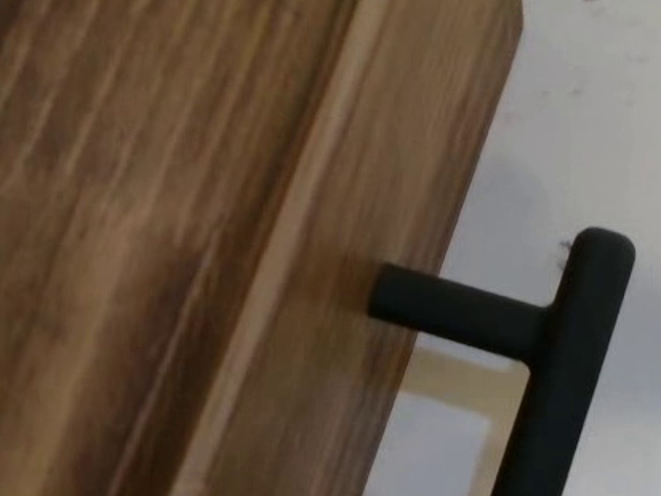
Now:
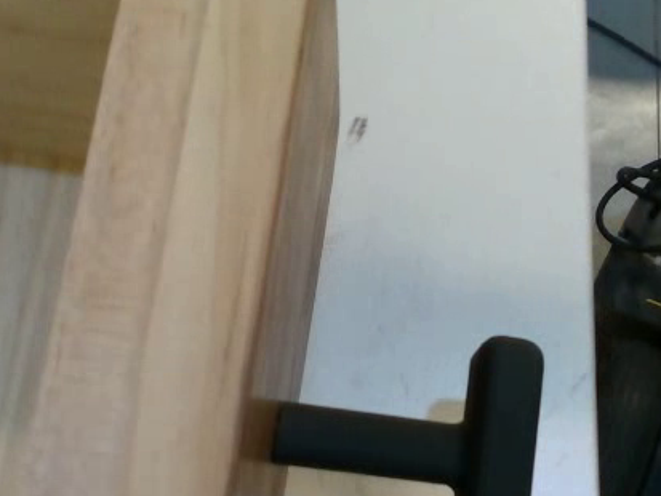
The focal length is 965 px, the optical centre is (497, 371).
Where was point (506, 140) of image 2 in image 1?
out of view
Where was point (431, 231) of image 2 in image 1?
out of view
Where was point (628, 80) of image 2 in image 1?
out of view
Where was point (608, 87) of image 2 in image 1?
out of view
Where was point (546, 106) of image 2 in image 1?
out of view
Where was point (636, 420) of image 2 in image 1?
out of view
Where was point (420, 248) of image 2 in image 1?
out of view
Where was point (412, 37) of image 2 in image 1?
out of view
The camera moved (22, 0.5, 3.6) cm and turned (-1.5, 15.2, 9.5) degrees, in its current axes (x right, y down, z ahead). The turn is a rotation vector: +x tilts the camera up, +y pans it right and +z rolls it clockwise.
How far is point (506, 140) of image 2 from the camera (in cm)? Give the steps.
Same point in image 1: out of view, so can't triangulate
Depth ≈ 29.0 cm
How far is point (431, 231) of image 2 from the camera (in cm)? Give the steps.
Same point in image 1: out of view, so can't triangulate
Depth ≈ 28.1 cm
